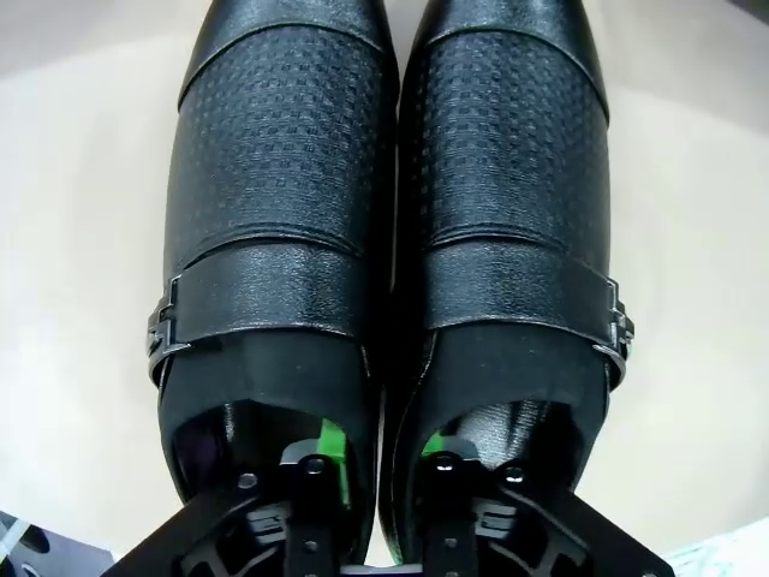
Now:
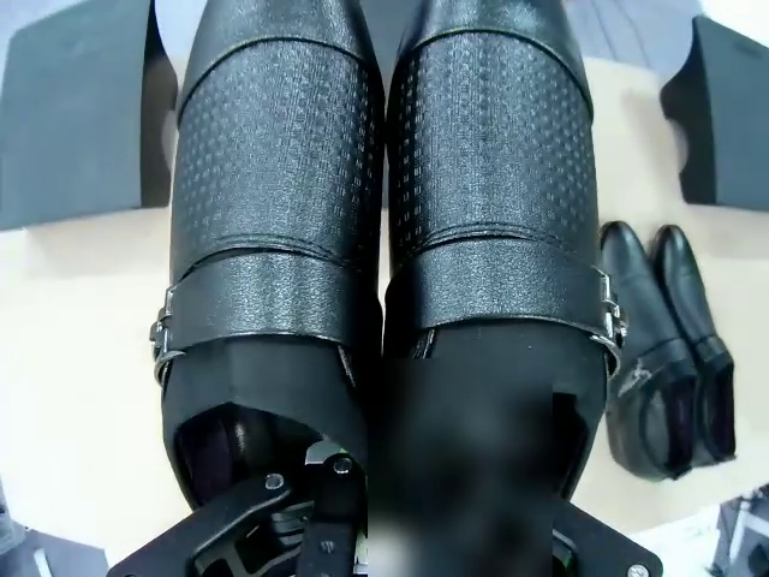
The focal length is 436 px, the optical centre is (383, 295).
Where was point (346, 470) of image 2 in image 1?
on the gripper
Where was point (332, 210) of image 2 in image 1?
moved
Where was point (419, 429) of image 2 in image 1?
moved
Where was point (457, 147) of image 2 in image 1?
moved
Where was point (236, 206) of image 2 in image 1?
moved
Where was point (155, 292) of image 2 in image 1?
[152, 79]
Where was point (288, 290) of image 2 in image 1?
moved
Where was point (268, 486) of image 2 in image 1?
on the gripper
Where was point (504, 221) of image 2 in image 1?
moved
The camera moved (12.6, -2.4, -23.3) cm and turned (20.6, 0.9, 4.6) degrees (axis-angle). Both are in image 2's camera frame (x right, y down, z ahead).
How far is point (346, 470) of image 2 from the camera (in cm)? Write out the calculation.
Same point in image 1: it moves with the camera, so can't triangulate
Depth by eye ≈ 10.6 cm
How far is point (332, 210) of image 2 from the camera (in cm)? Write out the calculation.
Same point in image 1: it moved, so can't triangulate
Depth by eye ≈ 11.5 cm
